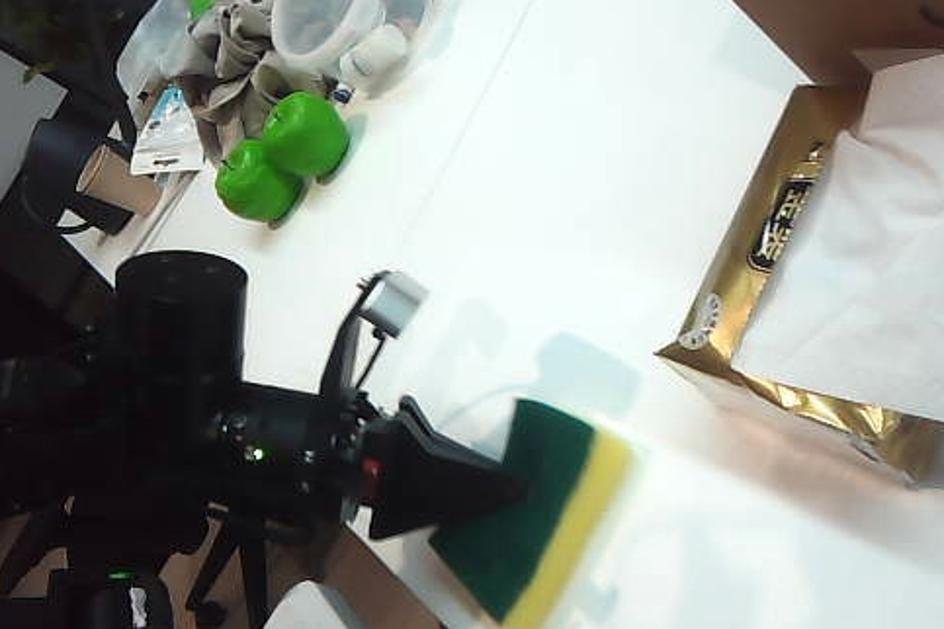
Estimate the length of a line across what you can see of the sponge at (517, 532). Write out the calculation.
True size ≈ 10.9 cm
Edge pixels: (477, 596), (586, 425)
Size in pixels = √((586 - 477)² + (596 - 425)²) = 203 px
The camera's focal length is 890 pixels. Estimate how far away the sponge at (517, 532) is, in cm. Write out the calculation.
Distance from the camera = focal length × true size / size in pixels = 890 × 10.9 / 203 = 47.8 cm
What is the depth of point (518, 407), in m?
0.491
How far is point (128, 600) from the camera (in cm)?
50.3
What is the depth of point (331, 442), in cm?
43.0
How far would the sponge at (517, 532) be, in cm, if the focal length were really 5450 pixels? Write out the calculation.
Distance from the camera = focal length × true size / size in pixels = 5450 × 10.9 / 203 = 292.6 cm
